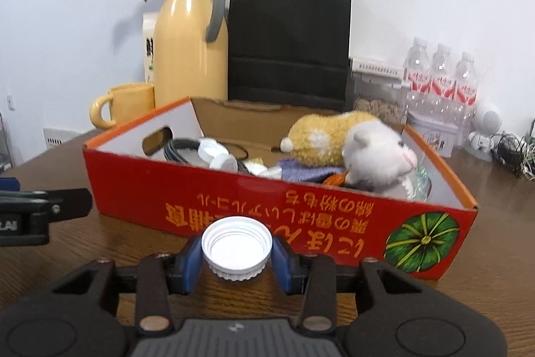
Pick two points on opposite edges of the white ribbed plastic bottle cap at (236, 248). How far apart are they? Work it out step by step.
Physical size ≈ 3.4 cm
Opposite edges: (235, 216), (238, 281)
Apparent size = √((238 - 235)² + (281 - 216)²) = 65 px
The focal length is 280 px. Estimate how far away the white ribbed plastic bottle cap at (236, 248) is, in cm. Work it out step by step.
Distance = focal length · physical size / apparent size = 280 · 3.4 / 65 = 14.6 cm
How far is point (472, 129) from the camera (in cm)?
47.0
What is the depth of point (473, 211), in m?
0.14
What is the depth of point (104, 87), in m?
0.84
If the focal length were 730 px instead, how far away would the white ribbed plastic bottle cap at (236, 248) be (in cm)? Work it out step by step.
Distance = focal length · physical size / apparent size = 730 · 3.4 / 65 = 38.2 cm
